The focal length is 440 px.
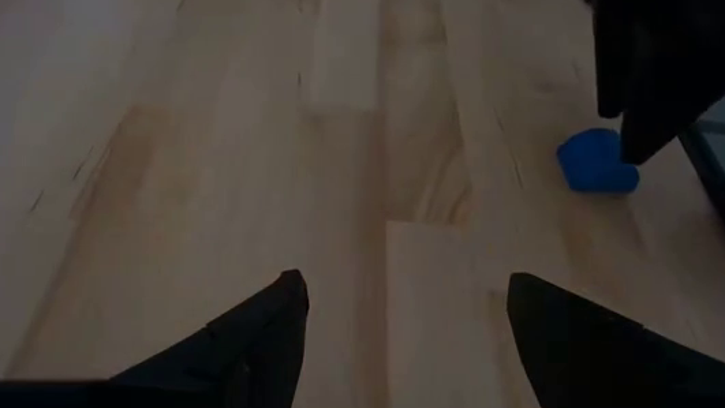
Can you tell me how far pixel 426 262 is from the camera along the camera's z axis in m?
0.20

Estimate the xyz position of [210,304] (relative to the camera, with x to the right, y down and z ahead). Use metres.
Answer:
(-0.062, 0.041, 0.181)

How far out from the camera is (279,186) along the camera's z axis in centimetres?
22.1

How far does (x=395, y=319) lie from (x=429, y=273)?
2.8cm

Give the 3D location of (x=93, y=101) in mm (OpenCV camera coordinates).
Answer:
(-144, -55, 241)

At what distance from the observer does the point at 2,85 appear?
0.788ft

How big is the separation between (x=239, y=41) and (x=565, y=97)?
0.22 metres

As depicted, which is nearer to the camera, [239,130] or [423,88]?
[239,130]

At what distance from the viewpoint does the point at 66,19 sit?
27.9 cm

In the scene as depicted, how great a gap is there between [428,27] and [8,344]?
0.30m

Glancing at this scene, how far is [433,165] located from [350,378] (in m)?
0.12

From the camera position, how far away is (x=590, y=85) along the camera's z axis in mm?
304

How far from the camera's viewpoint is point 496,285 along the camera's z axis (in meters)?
0.20

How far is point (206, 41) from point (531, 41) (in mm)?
229

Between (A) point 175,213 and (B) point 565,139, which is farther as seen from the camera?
(B) point 565,139

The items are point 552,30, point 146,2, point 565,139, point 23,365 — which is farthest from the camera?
point 552,30

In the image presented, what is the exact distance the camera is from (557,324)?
0.08m

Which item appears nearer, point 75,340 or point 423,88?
point 75,340

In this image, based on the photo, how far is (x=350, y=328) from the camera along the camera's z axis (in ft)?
0.59

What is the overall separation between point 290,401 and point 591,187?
0.690 feet

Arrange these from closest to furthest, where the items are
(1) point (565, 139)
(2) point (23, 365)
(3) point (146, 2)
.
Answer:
(2) point (23, 365) < (1) point (565, 139) < (3) point (146, 2)

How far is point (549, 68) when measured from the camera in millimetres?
309

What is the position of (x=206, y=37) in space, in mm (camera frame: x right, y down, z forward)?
(-98, -105, 285)
